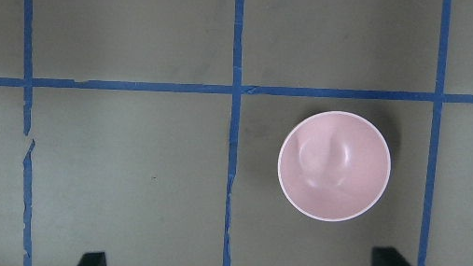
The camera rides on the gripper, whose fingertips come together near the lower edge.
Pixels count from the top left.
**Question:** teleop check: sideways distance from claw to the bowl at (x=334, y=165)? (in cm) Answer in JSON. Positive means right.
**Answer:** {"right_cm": 13.9}

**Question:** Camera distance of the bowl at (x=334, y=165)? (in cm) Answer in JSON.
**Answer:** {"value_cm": 51.2}

